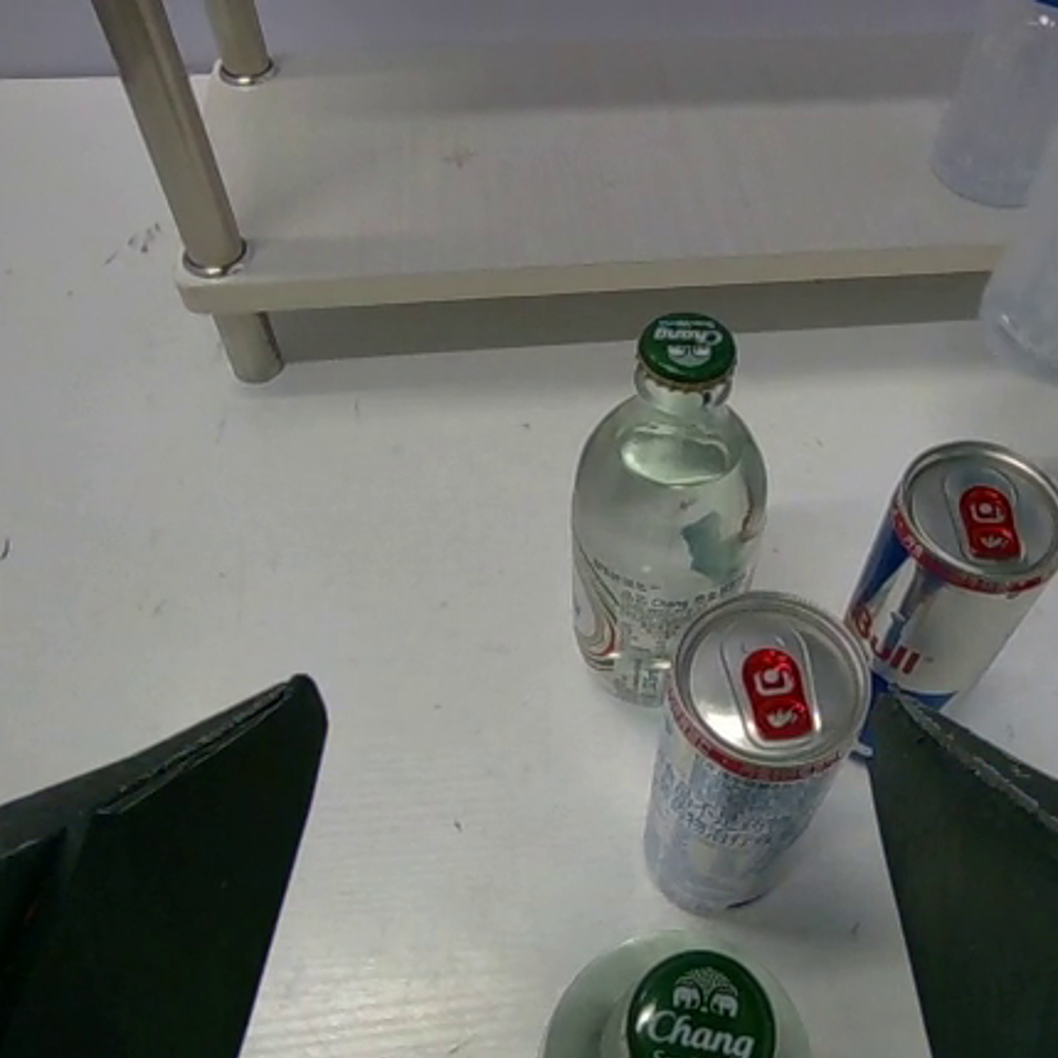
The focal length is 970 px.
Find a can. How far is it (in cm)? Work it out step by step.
Location: (768, 689)
Opposite edges: (659, 740), (836, 768)
Span in pixels = sqrt((836 - 659)^2 + (768 - 740)^2) = 179 px
Actual span ≈ 4.8 cm
Distance from the camera = focal length * actual span / span in pixels = 970 * 4.8 / 179 = 26.0 cm
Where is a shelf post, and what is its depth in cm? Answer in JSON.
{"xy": [166, 124], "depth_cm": 37.3}
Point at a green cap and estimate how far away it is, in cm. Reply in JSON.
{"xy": [701, 1024], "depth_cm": 16.8}
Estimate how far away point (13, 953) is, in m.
0.08
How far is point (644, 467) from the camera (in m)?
0.29
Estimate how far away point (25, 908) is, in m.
0.08
